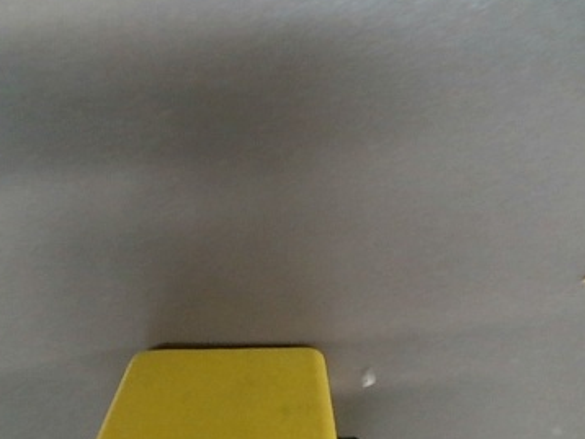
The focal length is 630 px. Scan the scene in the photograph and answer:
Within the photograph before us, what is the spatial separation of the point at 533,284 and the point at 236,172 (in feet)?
0.250

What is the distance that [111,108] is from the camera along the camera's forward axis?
14.1 cm

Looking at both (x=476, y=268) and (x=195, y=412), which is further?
(x=476, y=268)

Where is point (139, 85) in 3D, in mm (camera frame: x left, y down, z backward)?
(34, -30, -140)

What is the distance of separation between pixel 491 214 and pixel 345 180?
1.37 inches

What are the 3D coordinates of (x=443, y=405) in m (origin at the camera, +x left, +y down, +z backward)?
(-0.039, 0.048, -0.164)

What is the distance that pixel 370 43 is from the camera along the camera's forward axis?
138mm

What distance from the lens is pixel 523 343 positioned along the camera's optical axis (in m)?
0.159

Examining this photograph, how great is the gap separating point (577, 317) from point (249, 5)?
107 mm

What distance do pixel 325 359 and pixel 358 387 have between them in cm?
1.2

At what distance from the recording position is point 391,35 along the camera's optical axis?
0.450 ft

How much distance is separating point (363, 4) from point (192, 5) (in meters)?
0.036

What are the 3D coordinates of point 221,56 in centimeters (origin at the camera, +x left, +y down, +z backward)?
(1.6, -3.6, -13.8)

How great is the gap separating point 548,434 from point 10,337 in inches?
5.60

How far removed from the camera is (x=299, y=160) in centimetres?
14.5

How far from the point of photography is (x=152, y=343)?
0.159 meters

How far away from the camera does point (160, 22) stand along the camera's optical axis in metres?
0.136

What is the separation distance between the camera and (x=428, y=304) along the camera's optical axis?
15.5 centimetres

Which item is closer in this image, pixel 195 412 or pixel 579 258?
pixel 195 412

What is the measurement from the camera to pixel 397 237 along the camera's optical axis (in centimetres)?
15.0
